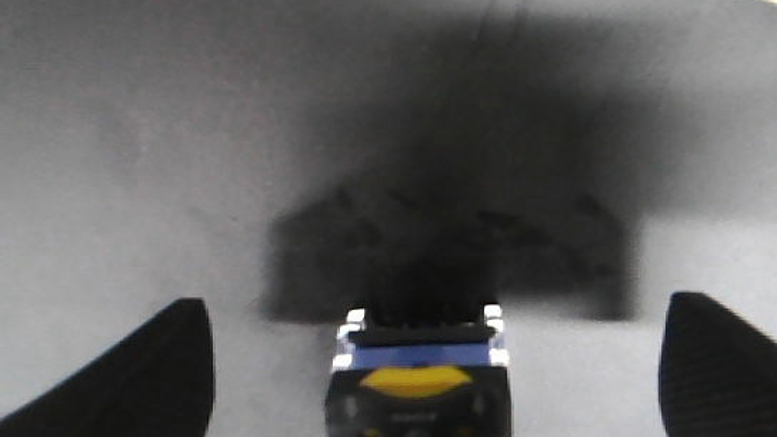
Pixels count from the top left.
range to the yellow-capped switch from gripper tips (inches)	0.4
